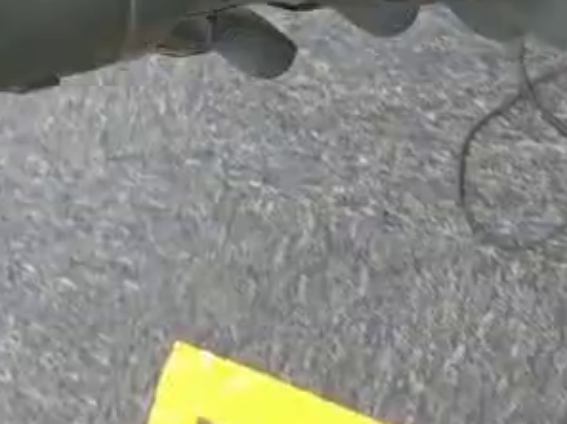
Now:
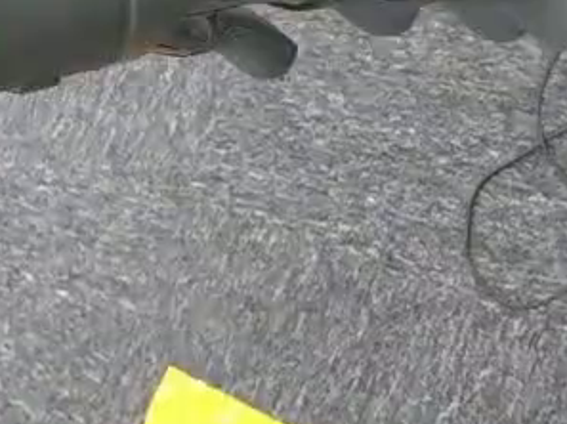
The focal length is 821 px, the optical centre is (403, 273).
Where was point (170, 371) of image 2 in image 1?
[178, 346]
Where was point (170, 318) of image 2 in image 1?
[174, 294]
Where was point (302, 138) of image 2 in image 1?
[291, 107]
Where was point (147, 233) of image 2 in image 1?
[145, 214]
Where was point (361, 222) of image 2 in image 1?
[355, 183]
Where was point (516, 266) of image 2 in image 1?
[510, 210]
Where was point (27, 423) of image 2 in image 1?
[40, 410]
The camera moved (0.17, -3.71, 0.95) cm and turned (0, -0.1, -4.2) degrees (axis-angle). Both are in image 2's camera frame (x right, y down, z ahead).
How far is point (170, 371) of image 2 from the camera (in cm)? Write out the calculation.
Same point in image 1: (178, 346)
Lens distortion: small
With the camera's turn undone = (178, 346) rotated by (0, 0.1, 4.2) degrees = (175, 329)
Shift in y = 329 − 371 = -42 px
Pixels from centre = 329 − 273 = 56 px
Depth = (focal length × move down − pixels from centre × move ahead) / shift = (821 × (-3.71) − 56 × 0.95) / (-42) = (-3045.91 − 53.2) / (-42) = -3099.11 / (-42) = 73.8 cm
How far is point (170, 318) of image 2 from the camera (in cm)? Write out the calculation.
Same point in image 1: (174, 294)
Lens distortion: small
With the camera's turn undone = (174, 294) rotated by (0, 0.1, 4.2) degrees = (175, 277)
Shift in y = 277 − 318 = -41 px
Pixels from centre = 277 − 273 = 4 px
Depth = (focal length × move down − pixels from centre × move ahead) / shift = (821 × (-3.71) − 4 × 0.95) / (-41) = (-3045.91 − 3.8) / (-41) = -3049.71 / (-41) = 74.4 cm
